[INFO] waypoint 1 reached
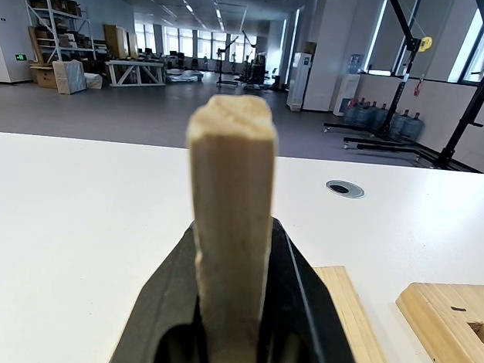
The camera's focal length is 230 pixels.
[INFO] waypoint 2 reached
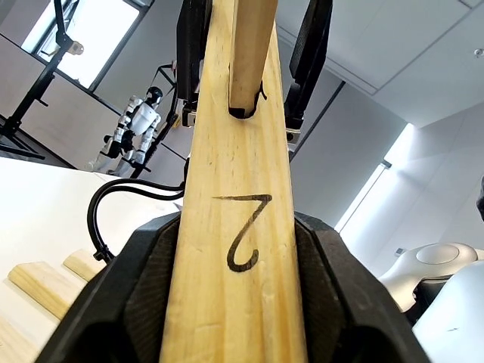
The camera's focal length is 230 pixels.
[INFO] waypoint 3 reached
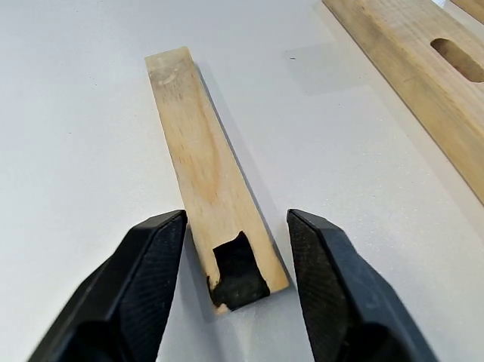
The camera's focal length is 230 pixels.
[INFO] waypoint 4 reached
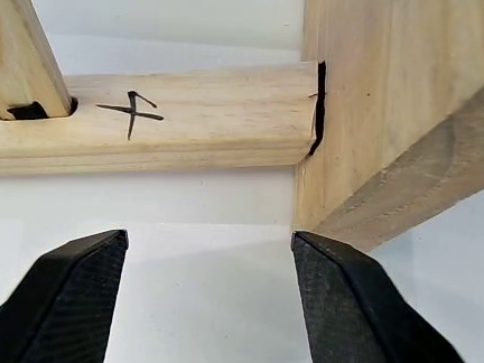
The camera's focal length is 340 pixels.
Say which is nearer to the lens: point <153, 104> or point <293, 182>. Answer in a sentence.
It's point <153, 104>.

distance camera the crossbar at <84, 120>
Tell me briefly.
Looks like 11.9 centimeters.

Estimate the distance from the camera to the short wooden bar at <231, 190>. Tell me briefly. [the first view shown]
Roughly 4.5 centimeters.

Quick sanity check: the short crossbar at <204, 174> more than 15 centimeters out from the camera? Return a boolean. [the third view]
false

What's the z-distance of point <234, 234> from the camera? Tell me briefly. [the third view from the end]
Roughly 7.9 centimeters from the viewpoint.

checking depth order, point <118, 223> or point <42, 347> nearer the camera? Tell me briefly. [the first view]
Point <42, 347>.

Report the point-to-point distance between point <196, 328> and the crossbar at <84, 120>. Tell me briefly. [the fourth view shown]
Best guess: 8.4 centimeters.

